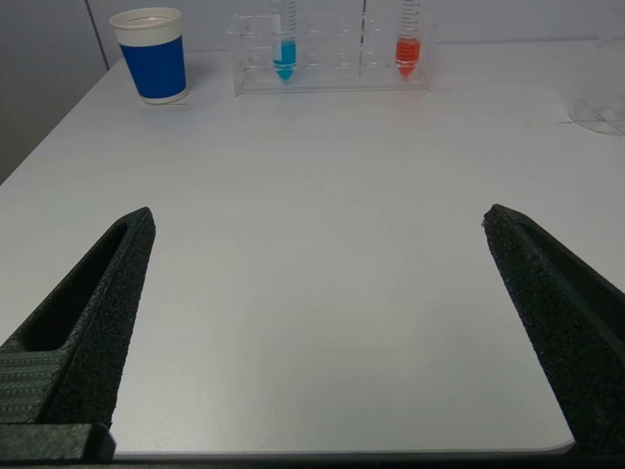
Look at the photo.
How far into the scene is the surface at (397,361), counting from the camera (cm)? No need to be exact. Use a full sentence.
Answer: The camera is separated from the surface at (397,361) by 25 centimetres.
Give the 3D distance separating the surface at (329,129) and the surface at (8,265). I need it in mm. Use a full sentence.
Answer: From the surface at (329,129) to the surface at (8,265) it is 321 millimetres.
